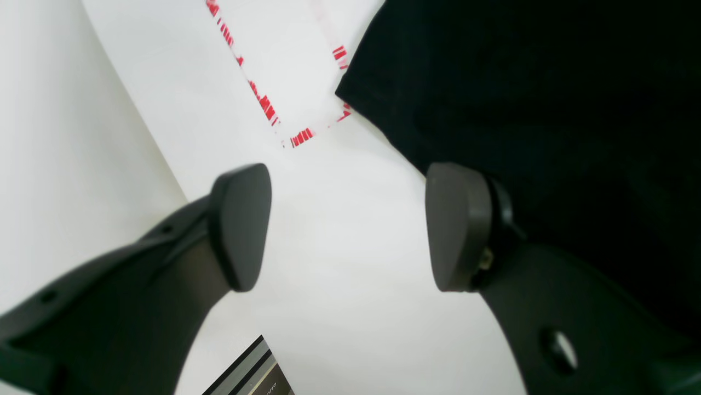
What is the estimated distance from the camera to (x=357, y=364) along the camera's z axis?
0.28m

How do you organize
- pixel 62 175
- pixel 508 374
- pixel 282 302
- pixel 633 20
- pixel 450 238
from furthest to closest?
pixel 62 175, pixel 282 302, pixel 508 374, pixel 633 20, pixel 450 238

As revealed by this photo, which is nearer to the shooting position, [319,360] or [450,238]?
[450,238]

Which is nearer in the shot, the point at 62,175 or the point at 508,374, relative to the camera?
the point at 508,374

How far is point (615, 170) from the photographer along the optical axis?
15.5cm

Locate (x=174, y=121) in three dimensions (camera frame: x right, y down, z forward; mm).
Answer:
(-174, -76, 284)

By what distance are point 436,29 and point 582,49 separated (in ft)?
0.24

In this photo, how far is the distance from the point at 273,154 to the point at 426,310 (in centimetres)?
17.7

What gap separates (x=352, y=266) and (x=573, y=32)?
0.676 feet

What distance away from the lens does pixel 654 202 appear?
15.1 centimetres

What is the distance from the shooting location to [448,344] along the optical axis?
0.762ft

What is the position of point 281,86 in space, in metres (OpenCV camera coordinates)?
(-0.057, -0.087, 0.228)

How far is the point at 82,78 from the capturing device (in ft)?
1.45

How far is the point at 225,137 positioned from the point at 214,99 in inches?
1.31

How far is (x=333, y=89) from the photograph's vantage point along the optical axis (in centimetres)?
21.1

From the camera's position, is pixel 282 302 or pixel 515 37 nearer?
pixel 515 37

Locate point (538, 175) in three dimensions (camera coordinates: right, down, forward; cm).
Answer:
(10.5, -1.4, 17.1)

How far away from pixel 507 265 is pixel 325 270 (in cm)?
20.6

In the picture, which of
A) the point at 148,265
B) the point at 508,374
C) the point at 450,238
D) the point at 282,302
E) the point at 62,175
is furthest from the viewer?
the point at 62,175

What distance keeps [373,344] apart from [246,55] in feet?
0.87

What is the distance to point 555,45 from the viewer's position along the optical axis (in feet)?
0.49

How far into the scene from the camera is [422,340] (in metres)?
0.24

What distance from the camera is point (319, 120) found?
0.730 ft
